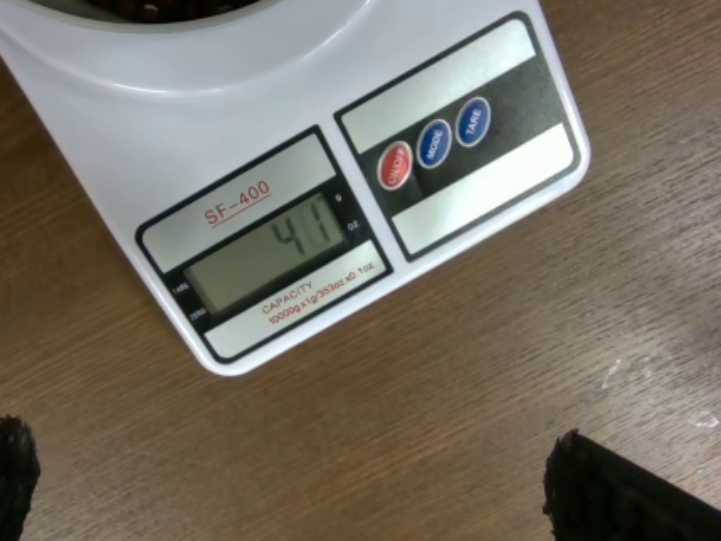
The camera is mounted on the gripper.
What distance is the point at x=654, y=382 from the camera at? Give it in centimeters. 23.0 centimetres
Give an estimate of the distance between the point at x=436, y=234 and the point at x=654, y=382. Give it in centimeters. 11.5 centimetres
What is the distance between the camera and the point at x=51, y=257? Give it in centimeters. 18.5 centimetres
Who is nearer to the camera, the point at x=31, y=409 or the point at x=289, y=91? The point at x=289, y=91
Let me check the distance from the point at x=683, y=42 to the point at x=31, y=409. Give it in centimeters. 27.5 centimetres
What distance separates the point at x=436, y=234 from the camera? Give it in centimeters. 18.9 centimetres
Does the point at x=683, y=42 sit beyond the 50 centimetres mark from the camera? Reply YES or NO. NO
